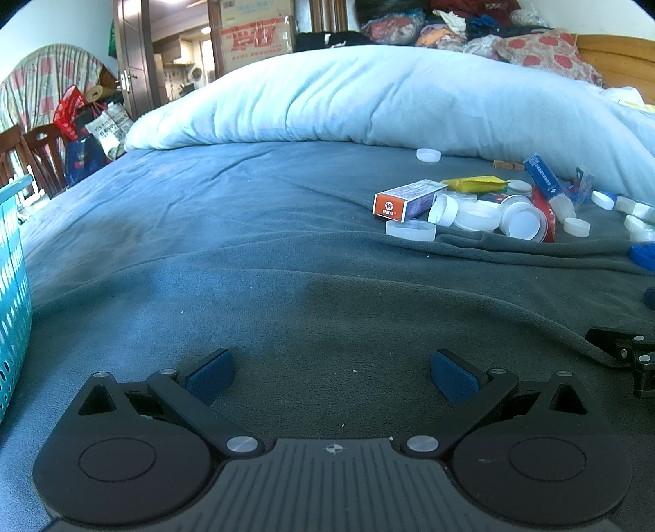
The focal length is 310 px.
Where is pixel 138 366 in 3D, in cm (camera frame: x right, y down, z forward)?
(-10.9, 4.8, 14.0)

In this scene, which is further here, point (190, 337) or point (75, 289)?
point (75, 289)

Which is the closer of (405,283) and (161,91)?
(405,283)

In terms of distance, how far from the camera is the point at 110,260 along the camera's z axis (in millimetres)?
248

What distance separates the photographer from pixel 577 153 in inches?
13.74

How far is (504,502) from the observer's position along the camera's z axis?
1.49 inches

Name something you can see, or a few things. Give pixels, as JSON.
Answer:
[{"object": "teal perforated basket", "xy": [12, 287]}]

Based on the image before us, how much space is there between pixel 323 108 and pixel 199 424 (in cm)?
56.9

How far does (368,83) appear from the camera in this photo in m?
0.479

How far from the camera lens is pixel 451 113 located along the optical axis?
0.431 m

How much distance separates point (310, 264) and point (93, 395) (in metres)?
0.159

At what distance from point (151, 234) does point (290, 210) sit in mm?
152

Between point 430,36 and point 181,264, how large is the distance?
176.2 centimetres

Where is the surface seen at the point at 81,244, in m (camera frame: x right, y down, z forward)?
(-0.326, -0.046, 0.292)

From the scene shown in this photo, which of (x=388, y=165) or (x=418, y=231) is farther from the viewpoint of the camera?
(x=388, y=165)

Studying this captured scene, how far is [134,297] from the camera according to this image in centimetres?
18.4

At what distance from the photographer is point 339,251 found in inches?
8.66

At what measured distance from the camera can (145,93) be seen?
1851mm
